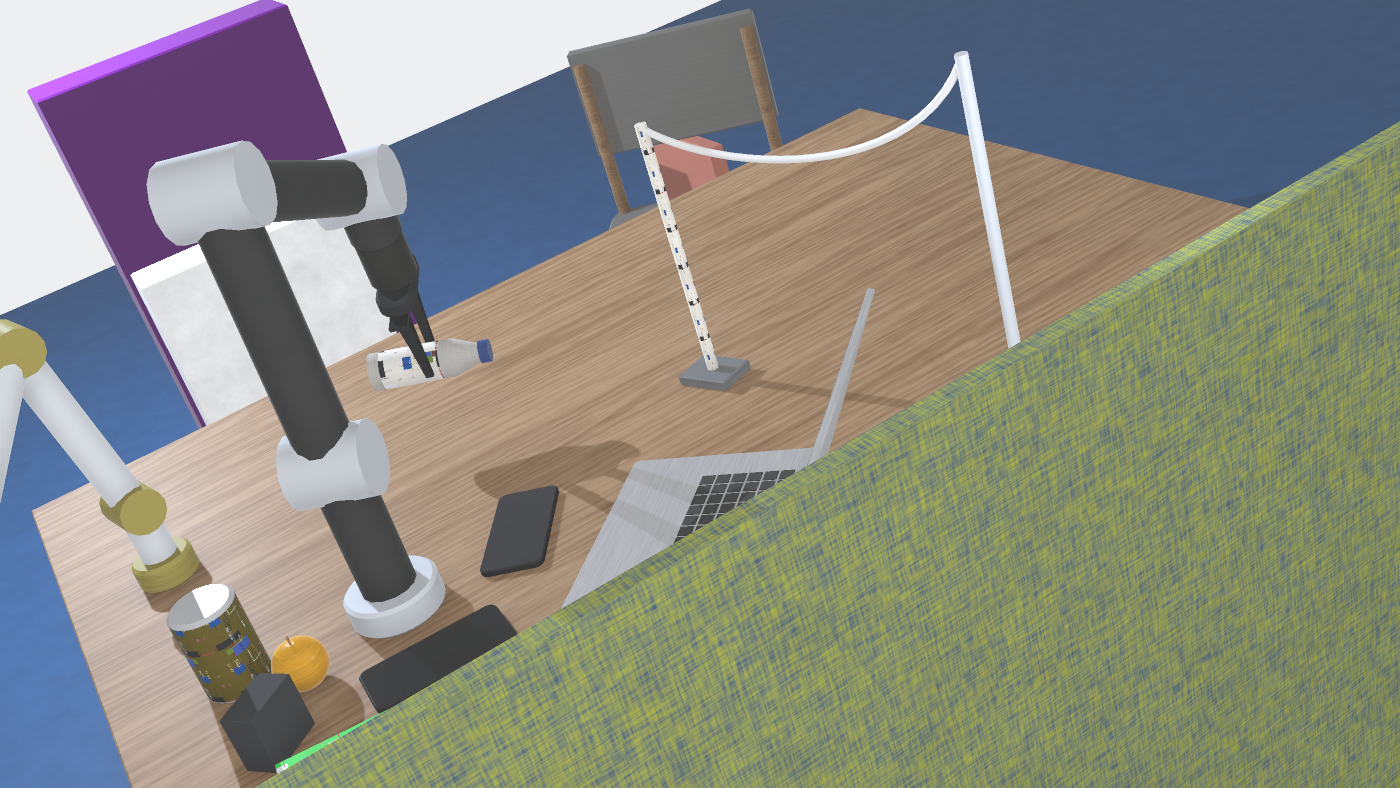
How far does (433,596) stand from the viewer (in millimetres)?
1614

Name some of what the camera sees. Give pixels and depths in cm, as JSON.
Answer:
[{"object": "phone", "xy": [435, 657], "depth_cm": 153.7}, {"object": "can", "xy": [218, 641], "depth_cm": 153.8}]

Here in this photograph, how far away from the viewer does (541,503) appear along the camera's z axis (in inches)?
68.64

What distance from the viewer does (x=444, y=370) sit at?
1890mm

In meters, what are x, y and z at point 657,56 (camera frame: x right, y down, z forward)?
(-0.093, -0.737, 3.226)

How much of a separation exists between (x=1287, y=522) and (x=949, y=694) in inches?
15.23

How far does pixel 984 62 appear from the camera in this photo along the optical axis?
4996mm

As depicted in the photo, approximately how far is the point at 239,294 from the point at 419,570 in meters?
0.38

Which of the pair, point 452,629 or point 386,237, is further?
point 386,237

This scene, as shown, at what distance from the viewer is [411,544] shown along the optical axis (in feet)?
5.77

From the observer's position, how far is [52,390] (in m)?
1.68

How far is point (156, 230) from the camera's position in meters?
3.21

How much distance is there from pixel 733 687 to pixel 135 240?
2540 millimetres

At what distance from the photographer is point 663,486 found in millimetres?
1697

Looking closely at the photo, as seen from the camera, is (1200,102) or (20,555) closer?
(20,555)

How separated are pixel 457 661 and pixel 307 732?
0.539ft

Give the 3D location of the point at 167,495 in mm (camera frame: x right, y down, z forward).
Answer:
(-734, 140, 2038)

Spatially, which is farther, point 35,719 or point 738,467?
point 35,719
